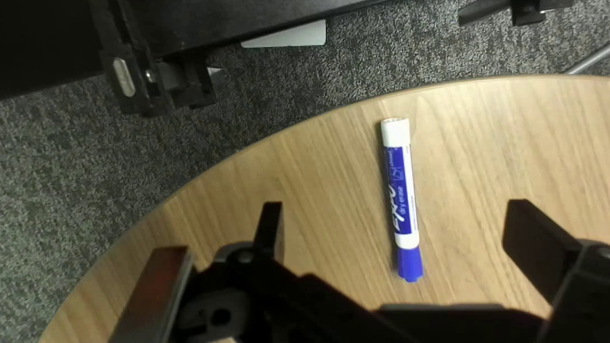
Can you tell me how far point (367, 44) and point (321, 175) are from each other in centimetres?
79.8

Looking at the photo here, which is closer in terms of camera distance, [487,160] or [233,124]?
[487,160]

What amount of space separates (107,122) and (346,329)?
1157 mm

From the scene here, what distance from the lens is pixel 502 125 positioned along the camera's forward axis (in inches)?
11.49

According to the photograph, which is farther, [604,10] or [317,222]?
[604,10]

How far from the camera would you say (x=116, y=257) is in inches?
12.98

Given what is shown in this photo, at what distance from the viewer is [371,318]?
82mm

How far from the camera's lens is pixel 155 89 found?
0.24m

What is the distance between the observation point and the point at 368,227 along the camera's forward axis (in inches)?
12.33

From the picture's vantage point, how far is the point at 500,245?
313mm

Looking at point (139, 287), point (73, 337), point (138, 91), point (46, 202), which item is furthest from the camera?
point (46, 202)

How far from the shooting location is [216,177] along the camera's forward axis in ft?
1.01

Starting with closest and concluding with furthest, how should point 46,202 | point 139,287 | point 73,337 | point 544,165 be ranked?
point 139,287
point 544,165
point 73,337
point 46,202

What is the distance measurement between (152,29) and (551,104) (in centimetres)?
27.7

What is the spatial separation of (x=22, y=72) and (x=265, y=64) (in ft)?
2.64

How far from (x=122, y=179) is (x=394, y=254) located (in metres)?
1.01

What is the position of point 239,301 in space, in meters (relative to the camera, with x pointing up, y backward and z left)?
(-0.035, -0.112, 0.018)

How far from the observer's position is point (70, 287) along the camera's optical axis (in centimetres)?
123.9

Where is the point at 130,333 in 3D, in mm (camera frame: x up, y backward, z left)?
(-34, -87, 36)

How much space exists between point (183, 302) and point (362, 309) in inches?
1.78

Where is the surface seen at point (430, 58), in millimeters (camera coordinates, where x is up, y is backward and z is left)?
(288, -1023, -318)

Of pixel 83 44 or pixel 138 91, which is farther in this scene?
pixel 83 44

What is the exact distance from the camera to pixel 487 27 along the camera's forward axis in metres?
0.99
